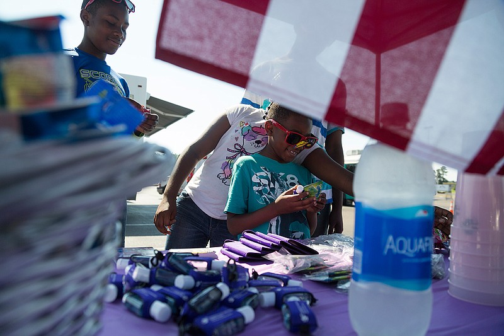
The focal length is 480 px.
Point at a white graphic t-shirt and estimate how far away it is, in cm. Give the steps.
Position in the image: (226, 157)
Opposite edges: (200, 208), (255, 108)
Size in pixels = √((255 - 200)² + (208 - 108)²) = 114 px
Physical size ≈ 46.5 cm
Depth = focal length × physical size / size in pixels = 480 × 46.5 / 114 = 195.8 cm
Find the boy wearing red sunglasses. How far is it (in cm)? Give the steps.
Position in the image: (274, 181)
Opposite edges: (263, 232), (290, 110)
Size in pixels = √((290 - 263)² + (232 - 110)²) = 125 px
Physical size ≈ 45.9 cm
Depth = focal length × physical size / size in pixels = 480 × 45.9 / 125 = 176.3 cm
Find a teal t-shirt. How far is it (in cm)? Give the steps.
Position in the image: (266, 190)
Opposite edges: (237, 160), (309, 237)
Size in pixels = √((309 - 237)² + (237 - 160)²) = 105 px
Physical size ≈ 38.8 cm
Depth = focal length × physical size / size in pixels = 480 × 38.8 / 105 = 177.4 cm
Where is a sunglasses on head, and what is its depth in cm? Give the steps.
Position in the image: (296, 137)
Opposite edges: (268, 119), (312, 145)
Size in pixels = √((312 - 268)² + (145 - 119)²) = 51 px
Physical size ≈ 18.7 cm
Depth = focal length × physical size / size in pixels = 480 × 18.7 / 51 = 176.0 cm
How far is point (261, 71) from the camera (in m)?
0.94
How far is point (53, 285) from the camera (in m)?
0.68
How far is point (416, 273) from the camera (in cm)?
84.3
